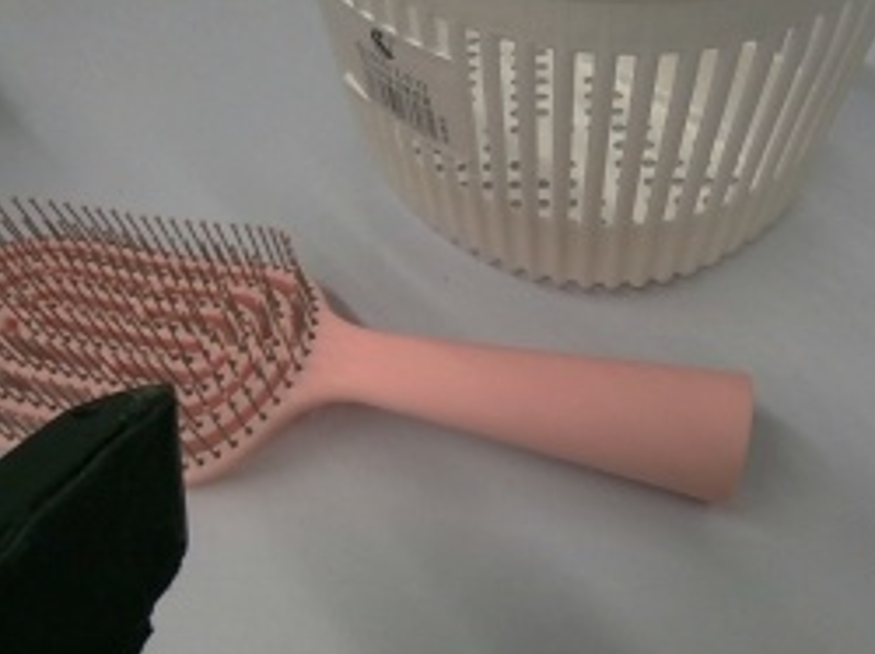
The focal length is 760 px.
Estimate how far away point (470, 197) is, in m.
0.201
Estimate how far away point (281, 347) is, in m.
0.199
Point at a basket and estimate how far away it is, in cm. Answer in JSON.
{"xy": [600, 78], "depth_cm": 15.2}
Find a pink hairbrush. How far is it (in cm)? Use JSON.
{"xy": [54, 302], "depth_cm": 21.6}
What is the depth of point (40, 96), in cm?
29.4
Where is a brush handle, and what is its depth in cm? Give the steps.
Pixel: (645, 421)
Opposite edges: (315, 382), (746, 438)
Apparent span = √((746 - 315)² + (438 - 382)²) = 435 px
Real span ≈ 10.0 cm
Distance = focal length × real span / apparent span = 760 × 10.0 / 435 = 17.5 cm
